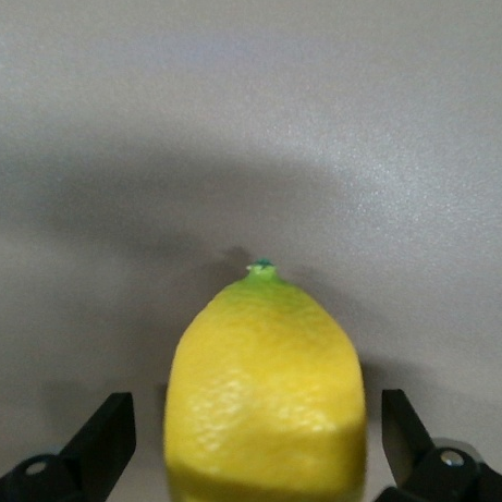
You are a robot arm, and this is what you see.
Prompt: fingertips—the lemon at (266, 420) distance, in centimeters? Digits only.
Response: 6.7

